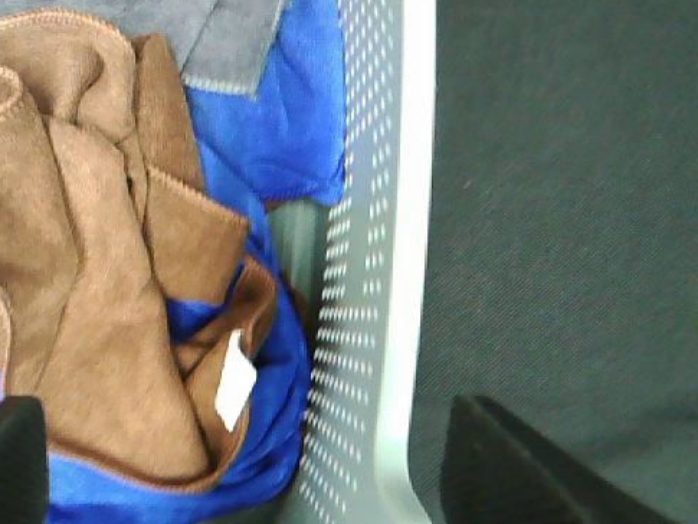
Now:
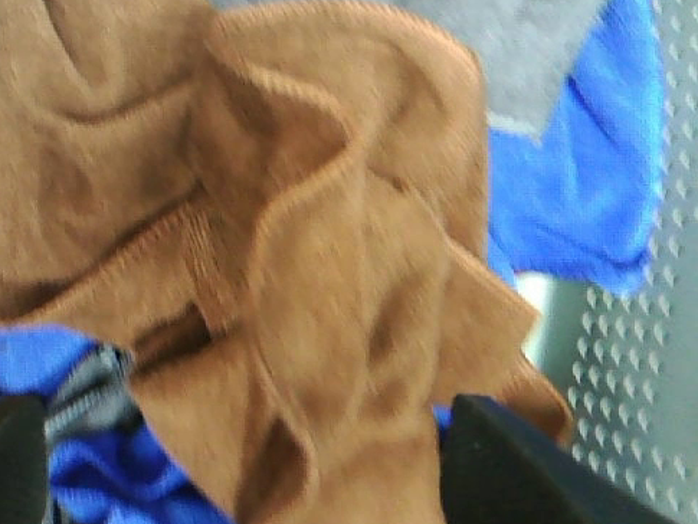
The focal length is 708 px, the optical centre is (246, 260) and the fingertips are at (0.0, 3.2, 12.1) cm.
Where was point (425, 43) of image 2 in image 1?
[92, 31]
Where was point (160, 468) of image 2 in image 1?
out of view
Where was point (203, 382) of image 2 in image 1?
out of view
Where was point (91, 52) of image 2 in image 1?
out of view
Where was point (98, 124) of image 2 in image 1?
out of view
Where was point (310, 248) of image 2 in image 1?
out of view
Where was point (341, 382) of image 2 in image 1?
[35, 261]
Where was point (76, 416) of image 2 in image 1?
out of view
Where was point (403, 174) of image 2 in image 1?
[89, 121]
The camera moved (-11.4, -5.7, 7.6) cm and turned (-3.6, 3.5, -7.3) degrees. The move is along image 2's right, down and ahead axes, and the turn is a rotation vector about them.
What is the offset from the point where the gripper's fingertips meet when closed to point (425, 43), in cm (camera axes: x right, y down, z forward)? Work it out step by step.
Same point in image 1: (92, 31)
Lens distortion: small
Corrected for the turn = (92, 31) rotated by (3.6, -3.5, 7.3) degrees = (77, -44)
Disparity in x = 77 - 425 = -348 px
Pixels from centre = 77 - 246 = -169 px
Depth = (focal length * move right - pixels from centre * move ahead) / disparity = (708 * (-11.4) - (-169) * 7.6) / (-348) = (-8071.2 - (-1284.4)) / (-348) = -6786.8 / (-348) = 19.5 cm
Right of the camera = (x - centre x) * depth / focal length = (425 - 246) * 19.5 / 708 = 4.9 cm
Down from the camera = (y - centre y) * depth / focal length = (43 - 260) * 19.5 / 708 = -6.0 cm
From the fingertips = (right, down, depth) - fingertips = (4.9, -6.0, 19.5) - (0.0, 3.2, 12.1) = (4.9, -9.2, 7.4) cm
Is that point where the fingertips would close? no
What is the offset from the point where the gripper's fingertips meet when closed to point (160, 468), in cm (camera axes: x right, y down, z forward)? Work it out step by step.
Same point in image 1: out of view, so can't triangulate
Depth by eye: about 22.6 cm
Right of the camera = (x - centre x) * depth / focal length = (160 - 246) * 22.6 / 708 = -2.7 cm
Down from the camera = (y - centre y) * depth / focal length = (468 - 260) * 22.6 / 708 = 6.6 cm
From the fingertips = (right, down, depth) - fingertips = (-2.7, 6.6, 22.6) - (0.0, 3.2, 12.1) = (-2.7, 3.4, 10.5) cm
Is that point where the fingertips would close? no
